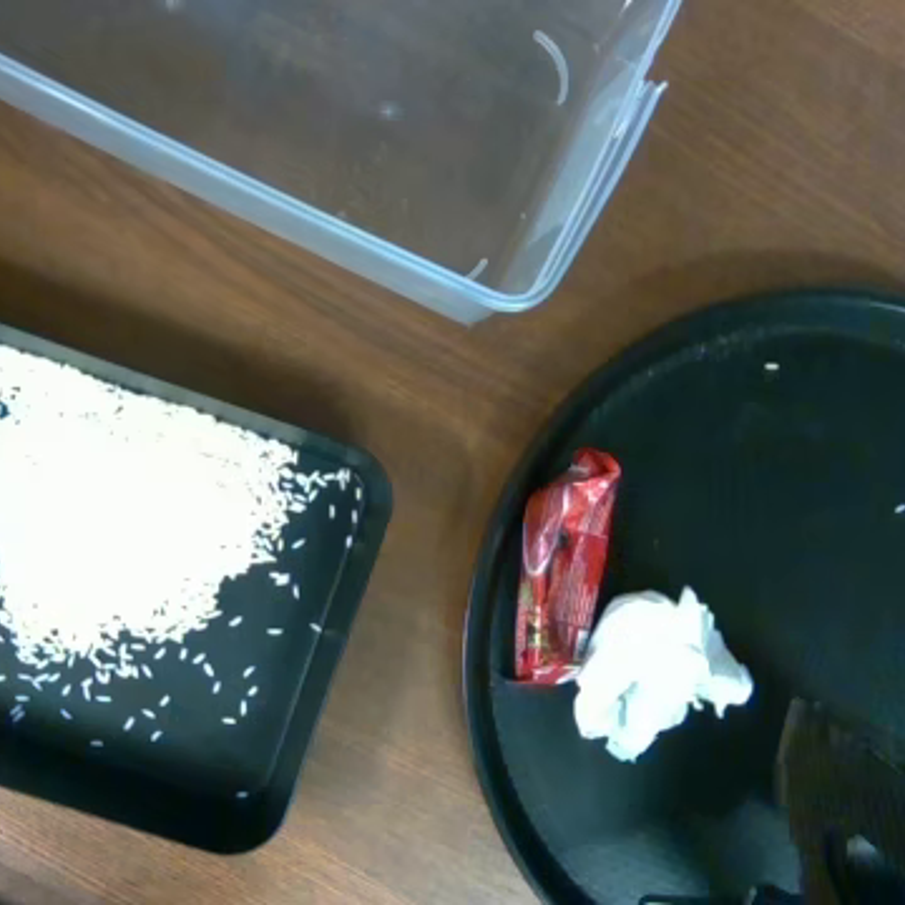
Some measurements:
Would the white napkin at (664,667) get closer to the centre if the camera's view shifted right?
yes
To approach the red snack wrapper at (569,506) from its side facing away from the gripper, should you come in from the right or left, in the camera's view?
right
